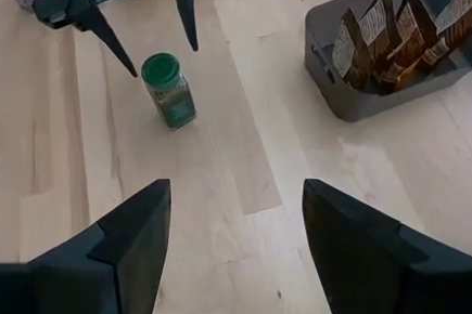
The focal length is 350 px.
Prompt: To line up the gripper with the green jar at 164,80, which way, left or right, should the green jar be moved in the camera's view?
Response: right

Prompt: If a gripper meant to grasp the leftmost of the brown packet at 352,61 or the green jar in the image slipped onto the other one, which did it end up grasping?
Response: the brown packet

